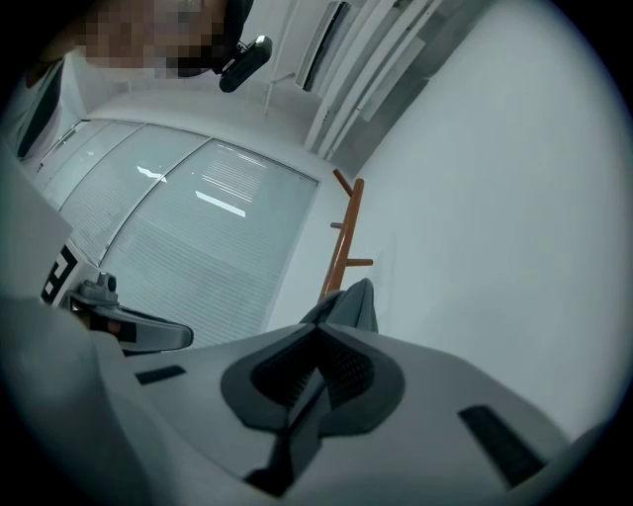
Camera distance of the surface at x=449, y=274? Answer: ~28.7 centimeters.
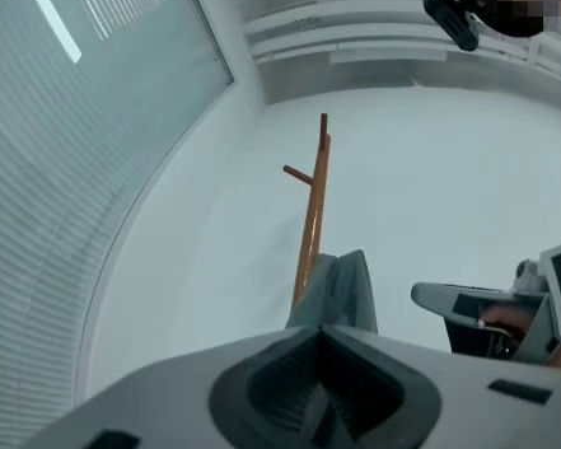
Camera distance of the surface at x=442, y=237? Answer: ~45.9 centimeters.
